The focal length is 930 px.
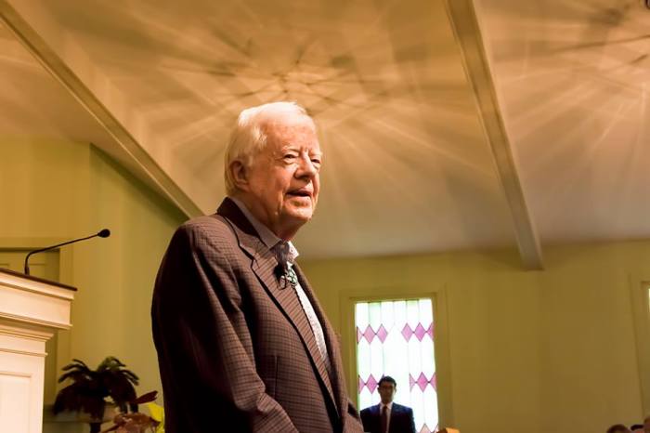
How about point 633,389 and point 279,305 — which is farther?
point 633,389

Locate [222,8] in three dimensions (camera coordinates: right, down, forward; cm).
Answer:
(-57, -114, 514)

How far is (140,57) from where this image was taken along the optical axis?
5.84 metres

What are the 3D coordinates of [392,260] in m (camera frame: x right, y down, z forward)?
(0.75, 0.49, 10.41)

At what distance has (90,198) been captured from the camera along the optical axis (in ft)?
23.1

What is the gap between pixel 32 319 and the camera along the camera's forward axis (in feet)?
13.1

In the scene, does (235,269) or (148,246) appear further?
(148,246)

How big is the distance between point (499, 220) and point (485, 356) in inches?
66.4

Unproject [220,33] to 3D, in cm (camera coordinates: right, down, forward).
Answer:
(-61, -106, 541)

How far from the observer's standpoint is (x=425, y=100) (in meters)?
6.23

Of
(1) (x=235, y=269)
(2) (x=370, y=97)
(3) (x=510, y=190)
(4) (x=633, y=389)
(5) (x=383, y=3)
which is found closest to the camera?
(1) (x=235, y=269)

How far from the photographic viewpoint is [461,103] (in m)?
6.23

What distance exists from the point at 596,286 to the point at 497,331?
1.13 m

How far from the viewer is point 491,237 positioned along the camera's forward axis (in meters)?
9.59

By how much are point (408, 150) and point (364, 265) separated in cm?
351

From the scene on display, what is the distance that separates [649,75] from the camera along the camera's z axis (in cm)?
576

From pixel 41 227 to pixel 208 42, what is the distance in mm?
2345

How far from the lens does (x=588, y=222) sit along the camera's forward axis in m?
9.06

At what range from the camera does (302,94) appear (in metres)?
6.27

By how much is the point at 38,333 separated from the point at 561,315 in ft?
22.3

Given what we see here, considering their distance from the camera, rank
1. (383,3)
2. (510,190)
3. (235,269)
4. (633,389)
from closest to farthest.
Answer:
(235,269) → (383,3) → (510,190) → (633,389)

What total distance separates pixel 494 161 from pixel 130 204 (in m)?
3.00

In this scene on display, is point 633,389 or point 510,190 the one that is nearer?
point 510,190
